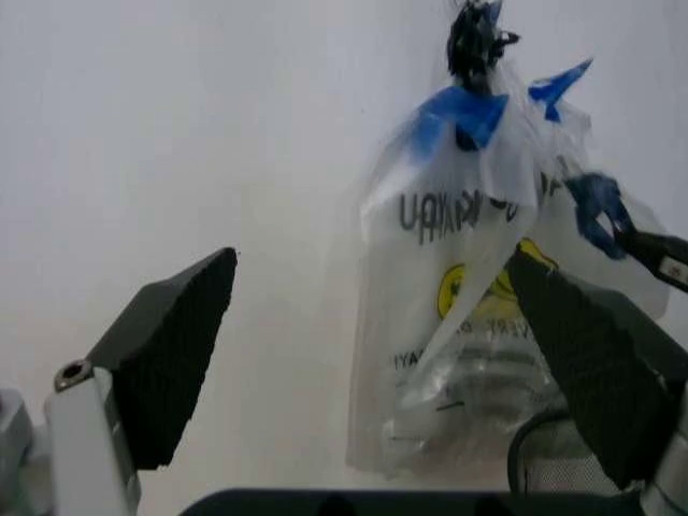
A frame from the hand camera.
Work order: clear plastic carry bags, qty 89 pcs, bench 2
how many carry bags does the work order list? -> 89 pcs
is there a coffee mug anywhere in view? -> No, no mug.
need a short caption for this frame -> Gripper over translucent printed plastic on a pale surface
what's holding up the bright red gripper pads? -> The pads are black, not red; they're on light grey mounts.
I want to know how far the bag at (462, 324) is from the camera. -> 436mm
